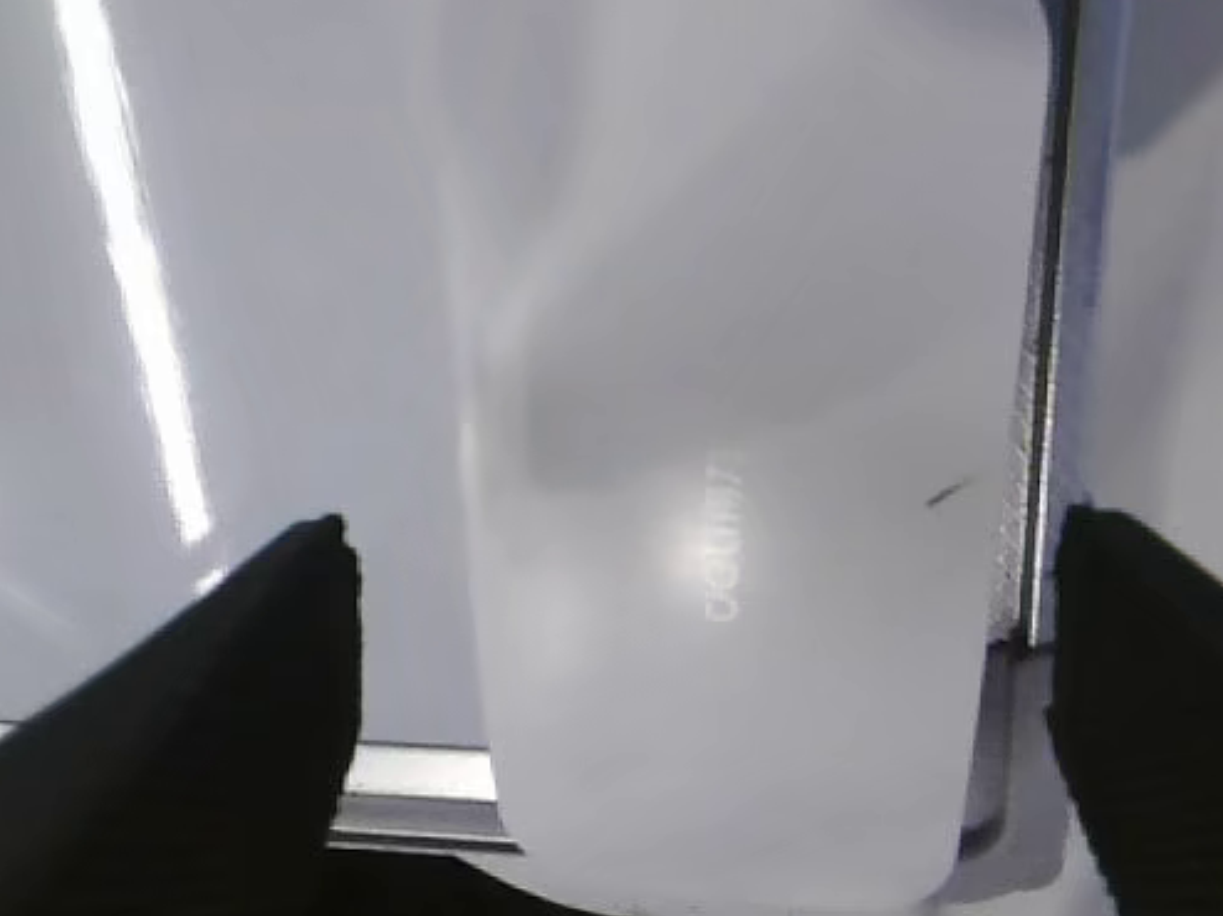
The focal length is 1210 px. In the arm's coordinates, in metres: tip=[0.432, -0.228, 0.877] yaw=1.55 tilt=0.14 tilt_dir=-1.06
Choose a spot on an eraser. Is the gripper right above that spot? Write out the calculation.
Eraser: at (743, 285)
Where the gripper would land: (713, 506)
Error right in the picture ≈ 0.002 m
Error up in the picture ≈ 0.025 m
Picture right, in the arm's axes = (cos(yaw), sin(yaw)) = (cos(1.55), sin(1.55)) = (0.021, 1.000)
Picture up, in the arm's axes = (-sin(yaw), cos(yaw)) = (-1.000, 0.021)
Move = error right × picture right + error up × picture up = 0.002 × (0.021, 1.000) + 0.025 × (-1.000, 0.021) = (-0.025, 0.003) m
New position = tip + move = (0.432, -0.228) + (-0.025, 0.003) = (0.407, -0.225) m
Distance to move = √((-0.025)² + 0.003²) = 0.025 m
Lined up (within 0.02 m)? 0.025 ≥ 0.02, so no
